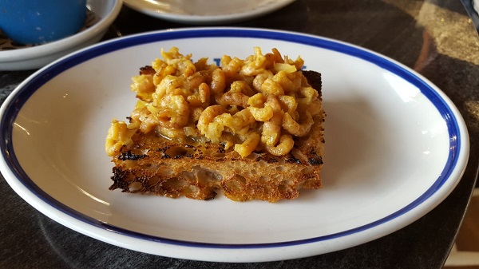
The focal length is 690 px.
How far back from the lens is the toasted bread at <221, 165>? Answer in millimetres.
About 360 mm

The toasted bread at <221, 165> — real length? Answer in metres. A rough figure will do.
About 0.11 m

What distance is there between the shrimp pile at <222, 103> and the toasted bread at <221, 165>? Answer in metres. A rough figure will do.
About 0.03 m

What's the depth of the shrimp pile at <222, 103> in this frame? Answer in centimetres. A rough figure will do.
About 37 cm

